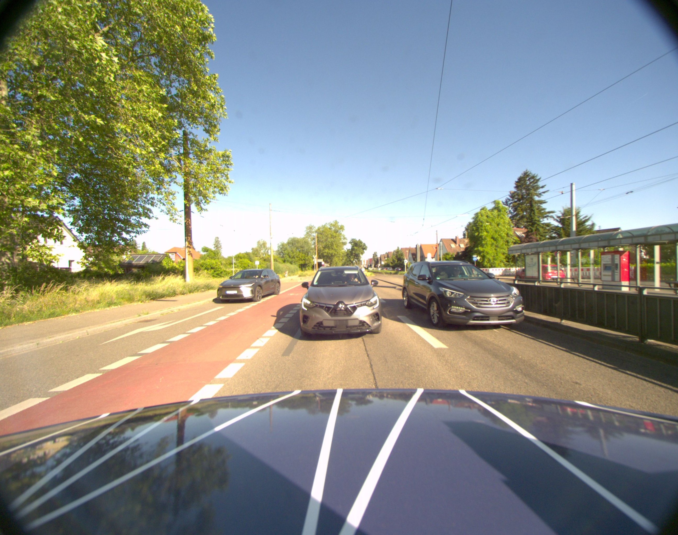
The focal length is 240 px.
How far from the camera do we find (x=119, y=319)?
26.6 feet

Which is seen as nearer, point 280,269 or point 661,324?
point 661,324

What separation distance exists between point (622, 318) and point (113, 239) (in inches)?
767

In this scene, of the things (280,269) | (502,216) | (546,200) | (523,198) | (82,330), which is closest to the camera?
(82,330)

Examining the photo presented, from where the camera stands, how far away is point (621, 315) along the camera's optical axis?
4254mm

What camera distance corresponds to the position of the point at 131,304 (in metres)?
10.3

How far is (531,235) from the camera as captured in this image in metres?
40.5

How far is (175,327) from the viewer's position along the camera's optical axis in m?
7.24

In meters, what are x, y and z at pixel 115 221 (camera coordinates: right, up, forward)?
(-11.95, 2.59, 12.67)

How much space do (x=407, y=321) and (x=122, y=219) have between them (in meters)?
14.9

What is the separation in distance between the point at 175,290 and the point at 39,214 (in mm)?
5522

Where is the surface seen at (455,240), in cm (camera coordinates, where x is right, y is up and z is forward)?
(3478, 893, 7177)

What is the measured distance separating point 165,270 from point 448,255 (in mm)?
58749

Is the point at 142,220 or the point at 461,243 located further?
the point at 461,243

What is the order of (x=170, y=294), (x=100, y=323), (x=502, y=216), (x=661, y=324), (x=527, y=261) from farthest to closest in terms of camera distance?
(x=502, y=216)
(x=527, y=261)
(x=170, y=294)
(x=100, y=323)
(x=661, y=324)

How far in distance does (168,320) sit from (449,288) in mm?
9106

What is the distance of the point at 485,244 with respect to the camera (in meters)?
39.1

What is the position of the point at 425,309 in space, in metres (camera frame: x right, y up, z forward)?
(2.34, -1.08, 6.56)

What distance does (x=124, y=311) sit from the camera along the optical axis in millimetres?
9387

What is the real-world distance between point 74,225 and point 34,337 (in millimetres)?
11938

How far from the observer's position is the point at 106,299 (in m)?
9.68

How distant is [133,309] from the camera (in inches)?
384
